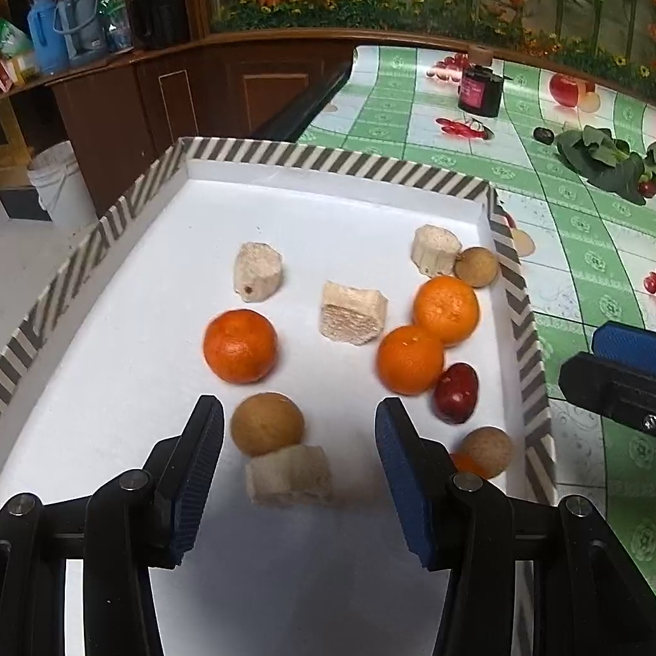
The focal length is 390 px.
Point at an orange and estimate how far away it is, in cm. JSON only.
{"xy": [240, 339], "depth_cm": 15.8}
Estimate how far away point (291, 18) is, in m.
1.005
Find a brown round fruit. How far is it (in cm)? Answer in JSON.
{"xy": [265, 422], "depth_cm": 13.6}
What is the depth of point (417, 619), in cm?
10.5
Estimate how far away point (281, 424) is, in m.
0.136
